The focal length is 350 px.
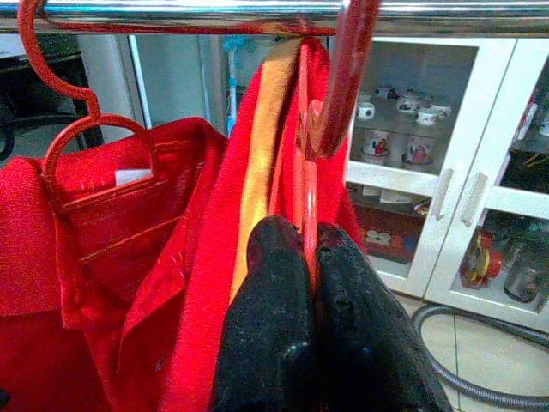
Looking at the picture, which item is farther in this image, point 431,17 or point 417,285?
point 417,285

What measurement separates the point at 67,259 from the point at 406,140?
2.638 feet

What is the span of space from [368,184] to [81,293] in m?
0.763

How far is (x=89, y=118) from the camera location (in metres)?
0.237

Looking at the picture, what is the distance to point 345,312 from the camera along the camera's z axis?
0.204 feet

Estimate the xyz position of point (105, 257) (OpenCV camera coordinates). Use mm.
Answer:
(-139, 45, 283)

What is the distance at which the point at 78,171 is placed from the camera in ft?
0.861

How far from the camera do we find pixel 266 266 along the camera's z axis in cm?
7.1

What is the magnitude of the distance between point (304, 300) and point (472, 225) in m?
0.889

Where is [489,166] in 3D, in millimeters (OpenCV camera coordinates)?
(473, -78, 757)

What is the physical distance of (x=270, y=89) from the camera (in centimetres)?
15.9

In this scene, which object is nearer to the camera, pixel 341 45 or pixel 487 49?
pixel 341 45

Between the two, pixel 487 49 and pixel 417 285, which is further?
pixel 417 285

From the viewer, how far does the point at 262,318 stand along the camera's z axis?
0.060 meters

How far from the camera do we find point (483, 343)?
933mm

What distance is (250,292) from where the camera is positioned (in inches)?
2.61

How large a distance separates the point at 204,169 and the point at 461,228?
0.751m

